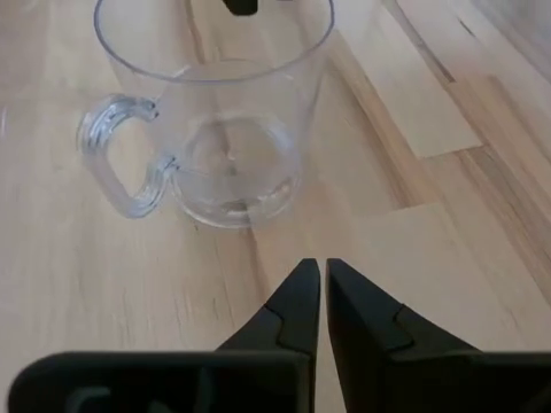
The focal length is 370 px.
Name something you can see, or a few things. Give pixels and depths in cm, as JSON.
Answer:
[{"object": "desk", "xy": [478, 242], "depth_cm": 16.8}, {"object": "handle", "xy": [123, 155], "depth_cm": 19.0}]

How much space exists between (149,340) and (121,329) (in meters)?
0.012

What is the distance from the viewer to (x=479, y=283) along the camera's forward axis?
15.7 centimetres

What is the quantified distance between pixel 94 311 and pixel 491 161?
202 millimetres

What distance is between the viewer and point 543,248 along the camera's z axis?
0.167 m

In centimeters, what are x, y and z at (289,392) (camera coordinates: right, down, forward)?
(0.1, 1.8, 3.7)

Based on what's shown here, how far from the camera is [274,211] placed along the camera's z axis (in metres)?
0.175

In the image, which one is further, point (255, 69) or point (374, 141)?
point (255, 69)

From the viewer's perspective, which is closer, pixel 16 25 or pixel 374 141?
pixel 374 141

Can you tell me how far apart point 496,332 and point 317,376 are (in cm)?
7.5

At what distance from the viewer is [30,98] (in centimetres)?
21.1

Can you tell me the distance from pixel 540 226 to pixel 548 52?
149 mm

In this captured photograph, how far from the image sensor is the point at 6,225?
0.168m

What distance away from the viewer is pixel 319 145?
197 millimetres

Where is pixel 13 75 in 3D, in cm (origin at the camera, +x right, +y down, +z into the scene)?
(-15.0, -7.5, 22.0)

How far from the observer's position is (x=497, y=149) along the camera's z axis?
198 mm

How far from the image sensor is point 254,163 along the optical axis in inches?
7.45

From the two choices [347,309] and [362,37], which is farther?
[362,37]
